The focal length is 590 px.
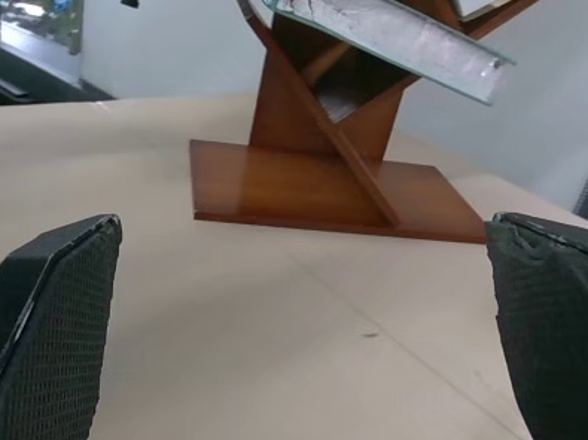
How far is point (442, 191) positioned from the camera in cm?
60.4

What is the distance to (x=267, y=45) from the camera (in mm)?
507

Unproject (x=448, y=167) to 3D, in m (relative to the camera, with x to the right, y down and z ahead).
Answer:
(0.181, -0.063, 0.705)

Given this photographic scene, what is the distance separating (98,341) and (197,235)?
0.354 metres

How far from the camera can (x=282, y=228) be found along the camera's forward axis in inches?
18.72

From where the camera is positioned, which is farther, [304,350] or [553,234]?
[304,350]

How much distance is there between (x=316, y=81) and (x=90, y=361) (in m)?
0.495

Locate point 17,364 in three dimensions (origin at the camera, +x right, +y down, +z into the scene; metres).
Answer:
(-0.030, 0.016, 0.062)

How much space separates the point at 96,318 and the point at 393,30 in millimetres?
358

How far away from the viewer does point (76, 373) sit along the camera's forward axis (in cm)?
8.0

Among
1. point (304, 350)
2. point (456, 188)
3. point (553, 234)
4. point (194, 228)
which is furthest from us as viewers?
point (456, 188)

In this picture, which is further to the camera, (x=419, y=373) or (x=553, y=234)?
(x=419, y=373)

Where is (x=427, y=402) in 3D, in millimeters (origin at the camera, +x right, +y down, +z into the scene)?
(72, 98, 331)

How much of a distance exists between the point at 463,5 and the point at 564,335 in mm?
393

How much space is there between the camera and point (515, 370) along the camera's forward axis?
96 millimetres

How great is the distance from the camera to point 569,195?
2.666 ft

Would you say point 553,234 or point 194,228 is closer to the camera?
point 553,234

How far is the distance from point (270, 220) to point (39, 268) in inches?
15.80

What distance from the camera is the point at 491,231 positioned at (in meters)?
0.105

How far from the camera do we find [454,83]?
1.359 ft

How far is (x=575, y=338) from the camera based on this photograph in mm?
77

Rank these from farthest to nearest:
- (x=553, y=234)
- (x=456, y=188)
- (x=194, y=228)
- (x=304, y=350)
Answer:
(x=456, y=188) > (x=194, y=228) > (x=304, y=350) > (x=553, y=234)

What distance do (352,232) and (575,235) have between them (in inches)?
16.01
